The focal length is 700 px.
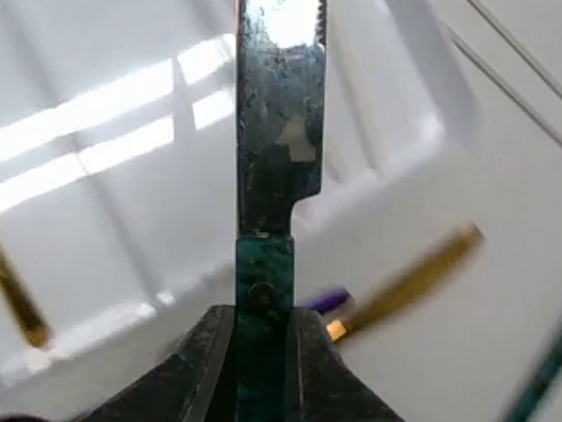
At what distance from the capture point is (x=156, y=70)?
0.330 metres

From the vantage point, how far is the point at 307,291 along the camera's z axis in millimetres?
351

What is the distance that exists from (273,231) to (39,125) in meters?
0.223

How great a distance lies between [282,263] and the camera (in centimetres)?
12.9

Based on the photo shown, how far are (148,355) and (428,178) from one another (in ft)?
0.551

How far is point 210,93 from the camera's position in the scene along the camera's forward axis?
33.6cm

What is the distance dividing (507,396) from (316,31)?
30.4 cm

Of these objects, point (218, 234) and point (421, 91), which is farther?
point (421, 91)

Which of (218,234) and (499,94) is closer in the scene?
(218,234)

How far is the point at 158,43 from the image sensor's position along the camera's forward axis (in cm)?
33.0

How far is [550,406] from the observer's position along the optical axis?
379mm

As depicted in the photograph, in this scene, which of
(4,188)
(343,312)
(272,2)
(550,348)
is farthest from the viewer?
(550,348)

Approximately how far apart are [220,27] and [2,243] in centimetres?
14.3

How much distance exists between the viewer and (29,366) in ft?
1.050

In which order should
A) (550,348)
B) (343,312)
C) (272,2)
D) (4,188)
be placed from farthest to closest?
(550,348) > (343,312) > (4,188) > (272,2)

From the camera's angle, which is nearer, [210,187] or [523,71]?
[210,187]

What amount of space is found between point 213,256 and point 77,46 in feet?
0.377

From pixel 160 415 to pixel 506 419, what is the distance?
0.332m

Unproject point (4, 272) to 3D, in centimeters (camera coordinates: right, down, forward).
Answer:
(-12.6, 2.8, 31.7)

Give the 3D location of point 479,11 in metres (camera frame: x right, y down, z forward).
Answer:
(0.105, -0.105, 0.371)

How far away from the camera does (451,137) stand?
36.6cm

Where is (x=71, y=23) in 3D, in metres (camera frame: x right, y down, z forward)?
(-0.095, -0.085, 0.322)

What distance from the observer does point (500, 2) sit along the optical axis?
37.1 cm
